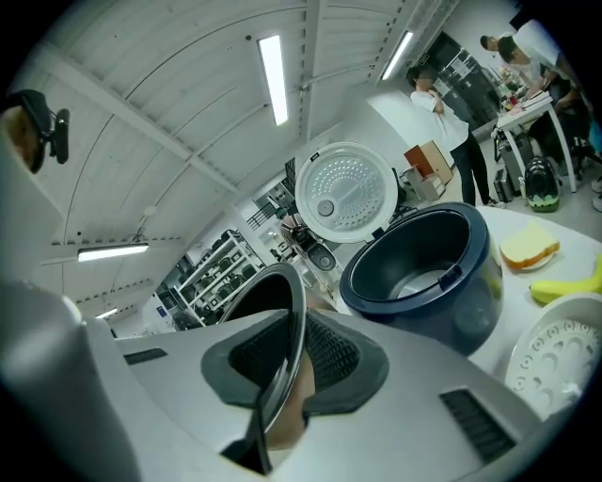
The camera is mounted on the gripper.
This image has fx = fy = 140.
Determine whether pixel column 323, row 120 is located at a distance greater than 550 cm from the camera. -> no
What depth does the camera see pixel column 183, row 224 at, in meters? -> 2.738 m
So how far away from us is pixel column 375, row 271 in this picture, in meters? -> 0.307 m
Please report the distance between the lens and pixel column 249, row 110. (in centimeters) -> 155.5 cm
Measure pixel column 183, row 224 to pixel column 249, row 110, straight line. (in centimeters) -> 272.2 cm
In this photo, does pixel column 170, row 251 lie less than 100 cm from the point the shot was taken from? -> no
